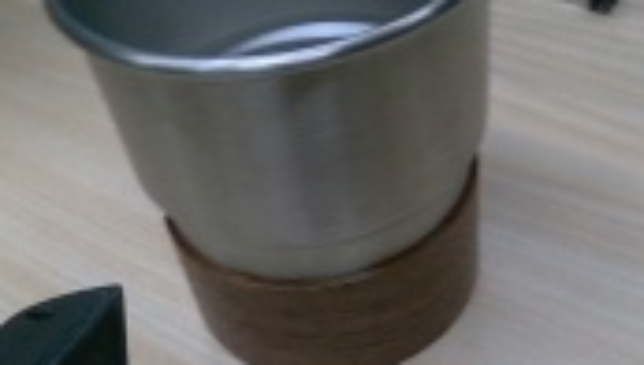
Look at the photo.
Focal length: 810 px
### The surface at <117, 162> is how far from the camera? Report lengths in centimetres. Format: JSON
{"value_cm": 23.9}

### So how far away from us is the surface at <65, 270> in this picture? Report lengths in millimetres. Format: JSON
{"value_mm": 210}

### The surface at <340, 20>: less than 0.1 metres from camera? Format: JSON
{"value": false}

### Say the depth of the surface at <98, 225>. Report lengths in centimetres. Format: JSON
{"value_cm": 22.0}

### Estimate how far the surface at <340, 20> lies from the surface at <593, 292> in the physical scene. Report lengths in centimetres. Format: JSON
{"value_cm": 8.5}

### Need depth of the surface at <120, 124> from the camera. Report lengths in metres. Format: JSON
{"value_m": 0.139}

